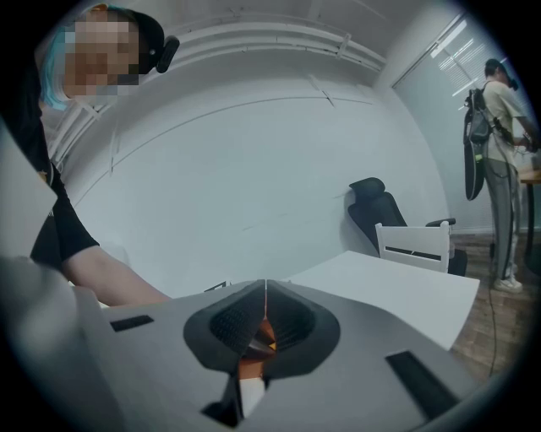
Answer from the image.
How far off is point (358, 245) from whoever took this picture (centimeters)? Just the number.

91.1

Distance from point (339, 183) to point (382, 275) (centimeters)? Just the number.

80.3

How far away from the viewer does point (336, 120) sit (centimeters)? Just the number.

101.9

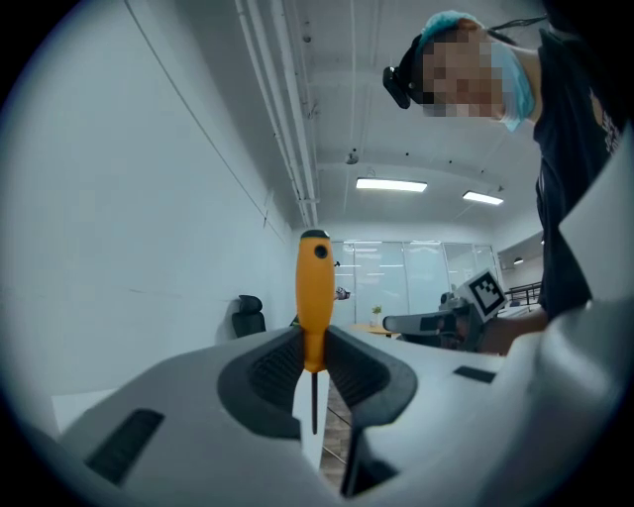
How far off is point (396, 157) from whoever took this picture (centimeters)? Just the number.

247.2

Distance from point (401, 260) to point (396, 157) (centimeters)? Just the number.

213.5

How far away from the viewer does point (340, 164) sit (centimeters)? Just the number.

252.5

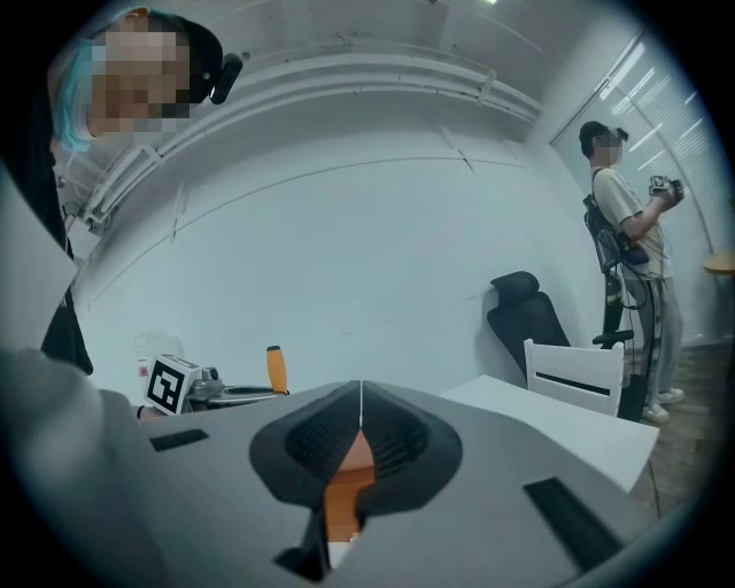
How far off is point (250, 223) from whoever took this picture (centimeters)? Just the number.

95.9

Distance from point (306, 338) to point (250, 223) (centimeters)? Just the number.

82.4

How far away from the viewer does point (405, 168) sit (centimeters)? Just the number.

106.7

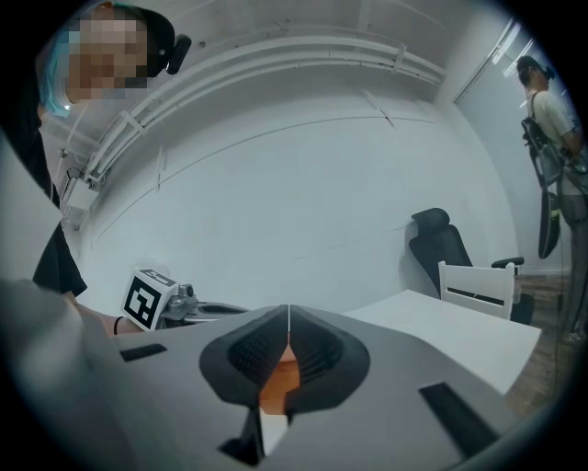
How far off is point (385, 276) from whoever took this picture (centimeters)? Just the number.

81.2

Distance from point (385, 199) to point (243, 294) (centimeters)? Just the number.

121.9

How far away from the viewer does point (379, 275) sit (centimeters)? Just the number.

81.7

